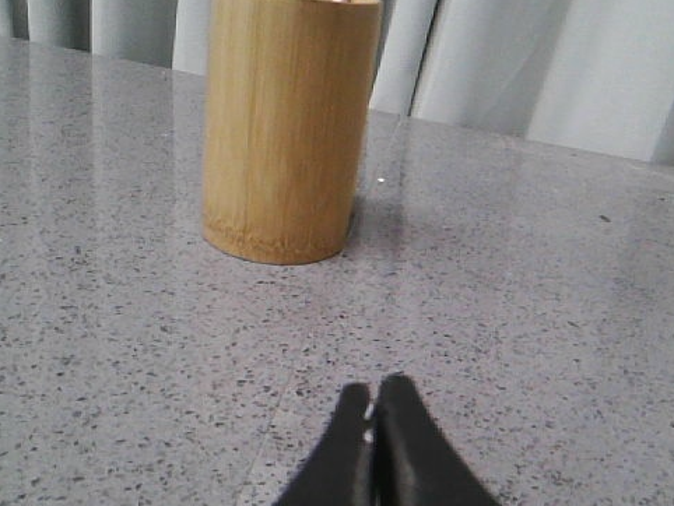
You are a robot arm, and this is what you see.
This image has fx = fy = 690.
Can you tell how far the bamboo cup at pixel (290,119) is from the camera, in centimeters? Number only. 31.2
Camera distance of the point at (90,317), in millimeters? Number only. 285
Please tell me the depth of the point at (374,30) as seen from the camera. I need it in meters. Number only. 0.318
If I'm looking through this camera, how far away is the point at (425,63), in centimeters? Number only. 65.5
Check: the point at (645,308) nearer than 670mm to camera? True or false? True
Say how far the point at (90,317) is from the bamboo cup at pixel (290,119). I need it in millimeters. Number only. 119
